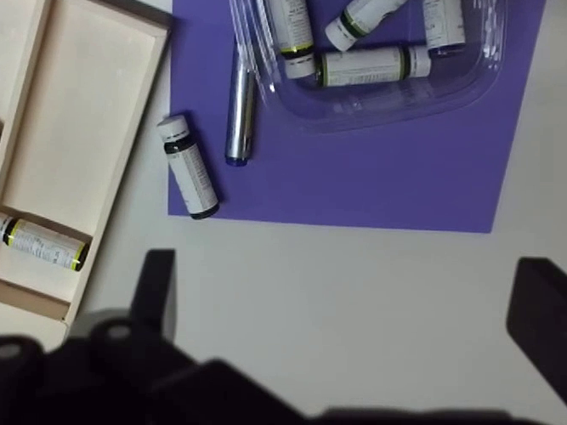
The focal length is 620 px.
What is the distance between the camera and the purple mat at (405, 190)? 49.7 centimetres
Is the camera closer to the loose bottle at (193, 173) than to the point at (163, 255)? no
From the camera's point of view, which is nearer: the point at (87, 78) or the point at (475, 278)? the point at (87, 78)
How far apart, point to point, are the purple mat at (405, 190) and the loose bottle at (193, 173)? 16.6 centimetres
